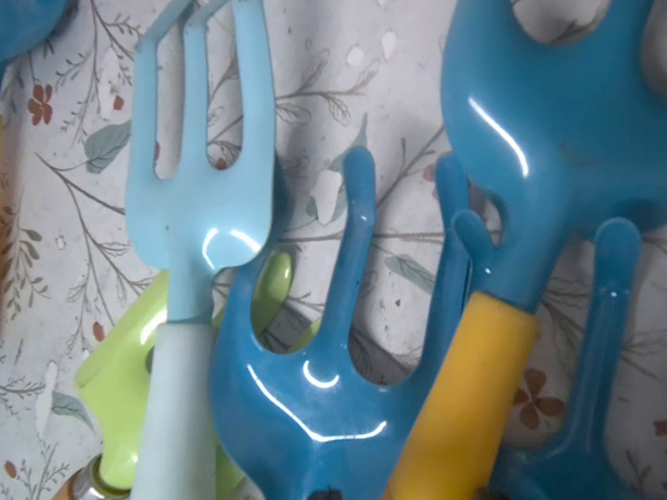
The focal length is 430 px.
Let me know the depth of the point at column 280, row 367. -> 12.9 cm
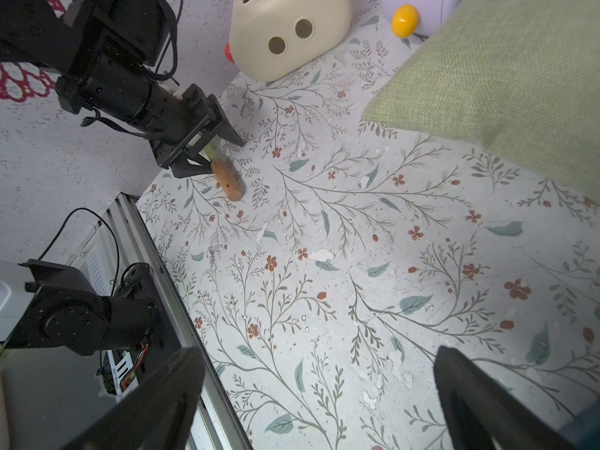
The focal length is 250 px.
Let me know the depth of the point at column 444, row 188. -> 25.6 cm
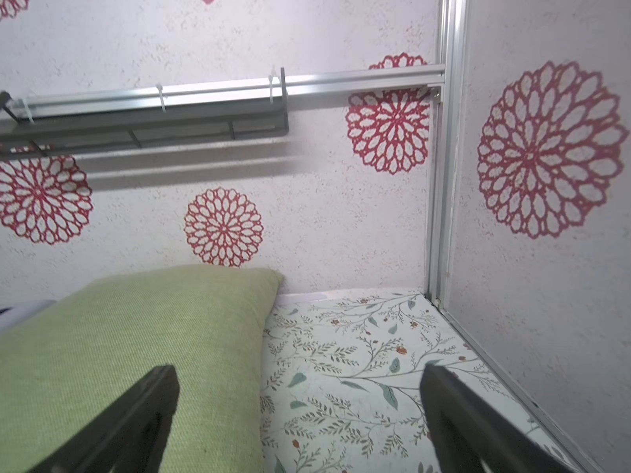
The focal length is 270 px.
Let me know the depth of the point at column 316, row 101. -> 52.0 cm
